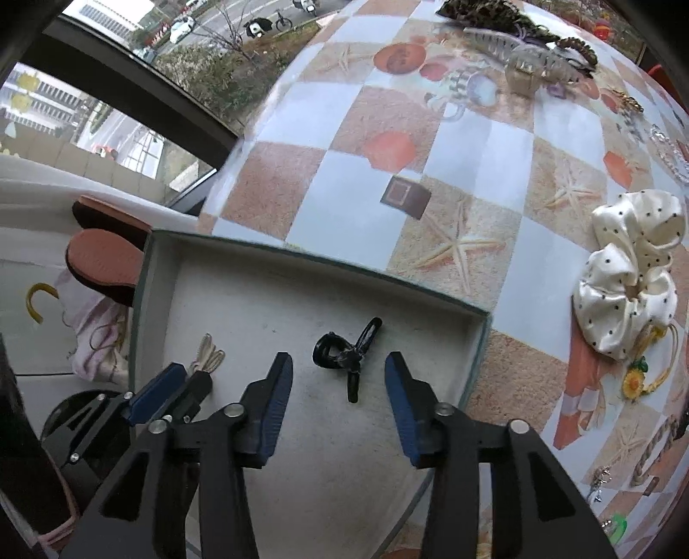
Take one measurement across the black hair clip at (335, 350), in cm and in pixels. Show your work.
Physical size ≈ 2.3 cm
Edges: (315, 344), (362, 359)
Size in pixels = √((362 - 315)² + (359 - 344)²) = 49 px
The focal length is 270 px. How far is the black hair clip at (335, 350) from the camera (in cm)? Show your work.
Distance = focal length × physical size / size in pixels = 270 × 2.3 / 49 = 12.7 cm
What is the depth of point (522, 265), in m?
0.115
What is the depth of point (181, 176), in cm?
168.9
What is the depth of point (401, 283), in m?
0.103
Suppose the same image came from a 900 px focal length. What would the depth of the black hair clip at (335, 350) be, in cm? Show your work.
Distance = focal length × physical size / size in pixels = 900 × 2.3 / 49 = 42.2 cm
